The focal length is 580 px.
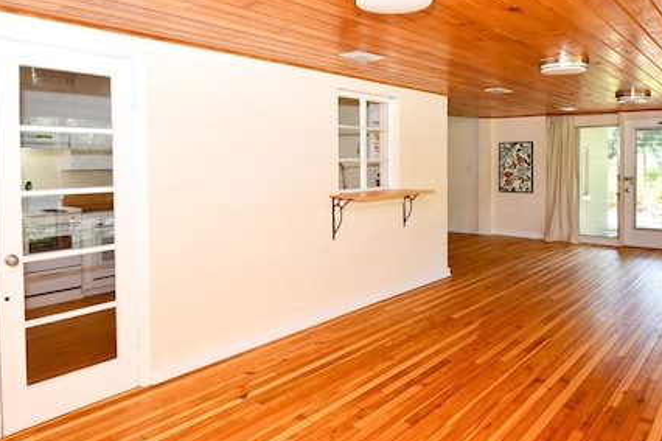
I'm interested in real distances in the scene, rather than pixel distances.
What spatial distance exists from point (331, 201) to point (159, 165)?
75.0 inches

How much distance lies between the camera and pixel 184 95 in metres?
4.11

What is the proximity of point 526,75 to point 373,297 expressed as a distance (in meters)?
2.70

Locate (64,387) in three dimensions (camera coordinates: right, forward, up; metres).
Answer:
(-1.59, 3.51, -1.00)

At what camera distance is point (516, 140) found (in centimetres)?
1086

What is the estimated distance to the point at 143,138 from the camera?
12.7ft

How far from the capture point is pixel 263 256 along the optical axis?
4.77m

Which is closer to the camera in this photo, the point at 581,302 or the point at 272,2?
the point at 272,2

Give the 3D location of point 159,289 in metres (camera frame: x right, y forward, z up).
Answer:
(-1.16, 3.98, -0.47)

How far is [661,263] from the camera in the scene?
321 inches

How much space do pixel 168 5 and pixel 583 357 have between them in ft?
12.2

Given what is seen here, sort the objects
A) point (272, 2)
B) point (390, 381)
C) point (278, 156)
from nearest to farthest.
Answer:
point (272, 2), point (390, 381), point (278, 156)

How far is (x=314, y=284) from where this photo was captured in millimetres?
5340

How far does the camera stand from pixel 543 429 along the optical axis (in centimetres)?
315

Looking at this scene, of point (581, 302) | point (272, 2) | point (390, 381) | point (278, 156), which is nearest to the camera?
point (272, 2)

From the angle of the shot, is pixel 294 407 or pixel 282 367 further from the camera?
pixel 282 367

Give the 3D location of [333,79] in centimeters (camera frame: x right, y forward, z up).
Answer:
(3, 542, 130)

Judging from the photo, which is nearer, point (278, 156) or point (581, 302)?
point (278, 156)

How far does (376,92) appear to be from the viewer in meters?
5.99

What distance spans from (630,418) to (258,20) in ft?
10.5

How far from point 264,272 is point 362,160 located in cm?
174

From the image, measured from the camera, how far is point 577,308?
575cm

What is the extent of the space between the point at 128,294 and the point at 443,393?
84.9 inches
